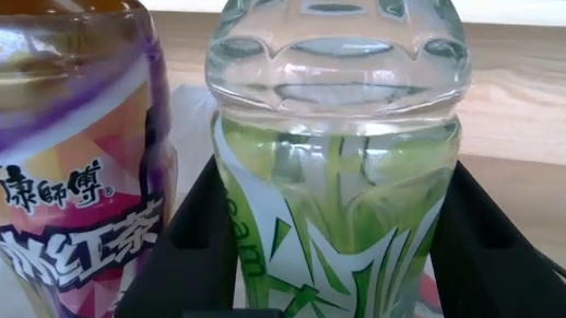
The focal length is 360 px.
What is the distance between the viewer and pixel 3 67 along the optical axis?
0.089m

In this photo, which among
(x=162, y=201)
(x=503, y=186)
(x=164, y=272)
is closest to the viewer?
(x=164, y=272)

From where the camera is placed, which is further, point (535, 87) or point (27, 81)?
point (535, 87)

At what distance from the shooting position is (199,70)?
1.620ft

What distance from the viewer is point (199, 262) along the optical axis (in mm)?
79

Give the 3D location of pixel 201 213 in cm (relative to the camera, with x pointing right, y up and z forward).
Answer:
(-2.0, -1.4, 9.3)

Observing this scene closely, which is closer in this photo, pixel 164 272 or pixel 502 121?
pixel 164 272

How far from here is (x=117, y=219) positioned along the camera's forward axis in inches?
4.39

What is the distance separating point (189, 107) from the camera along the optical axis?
265 mm

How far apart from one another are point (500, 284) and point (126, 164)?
3.88 inches

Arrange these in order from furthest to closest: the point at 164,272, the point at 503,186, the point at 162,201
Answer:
the point at 503,186, the point at 162,201, the point at 164,272

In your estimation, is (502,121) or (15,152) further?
(502,121)

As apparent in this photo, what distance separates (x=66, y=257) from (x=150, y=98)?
52 mm

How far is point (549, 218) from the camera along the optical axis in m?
0.335

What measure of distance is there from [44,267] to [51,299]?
0.055 feet

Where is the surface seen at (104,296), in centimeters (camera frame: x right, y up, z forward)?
(-6.0, -4.6, 12.5)

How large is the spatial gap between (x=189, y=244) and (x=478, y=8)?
0.299 m

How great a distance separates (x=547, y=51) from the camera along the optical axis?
375 millimetres

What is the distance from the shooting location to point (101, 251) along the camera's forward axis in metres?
0.114

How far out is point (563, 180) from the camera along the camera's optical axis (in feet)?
1.281

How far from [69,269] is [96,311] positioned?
0.024 meters

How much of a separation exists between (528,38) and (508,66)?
3.3 cm

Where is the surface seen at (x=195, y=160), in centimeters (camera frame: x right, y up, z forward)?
(-6.8, -0.1, 28.8)
